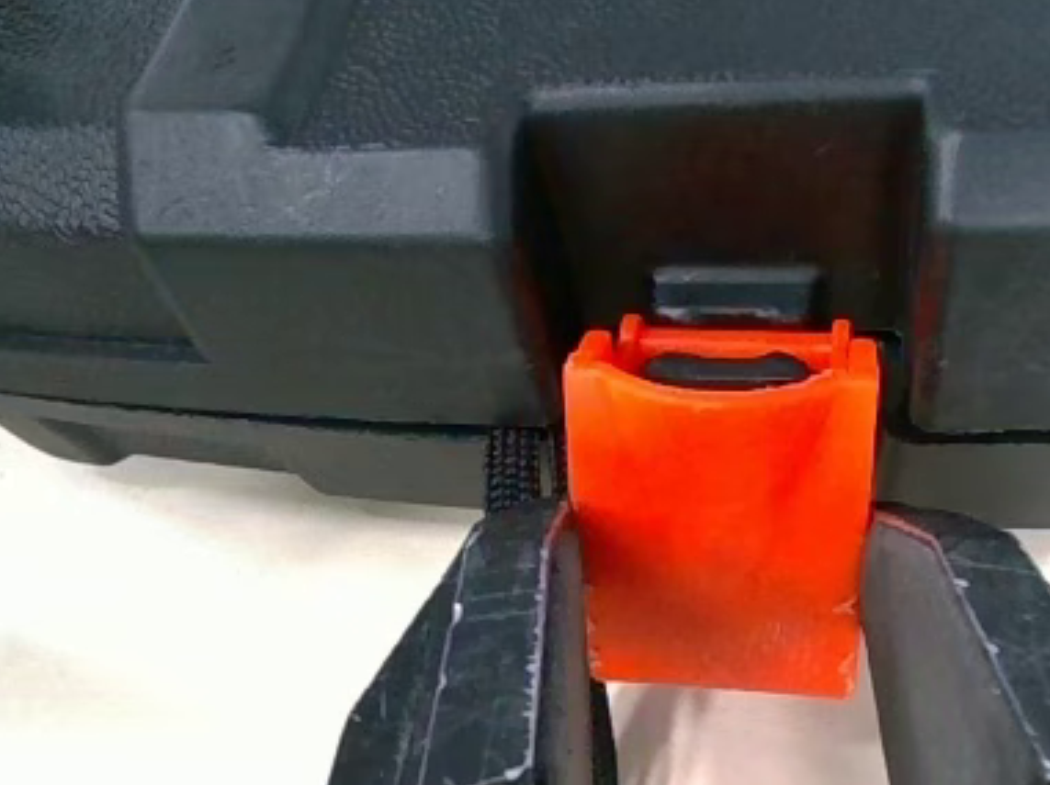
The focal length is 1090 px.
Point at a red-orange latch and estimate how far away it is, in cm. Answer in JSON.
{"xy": [720, 499], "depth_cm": 9.9}
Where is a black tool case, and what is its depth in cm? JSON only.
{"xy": [304, 141], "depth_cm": 9.5}
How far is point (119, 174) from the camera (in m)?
0.099
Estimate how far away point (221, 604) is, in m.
0.144
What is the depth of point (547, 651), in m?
0.072
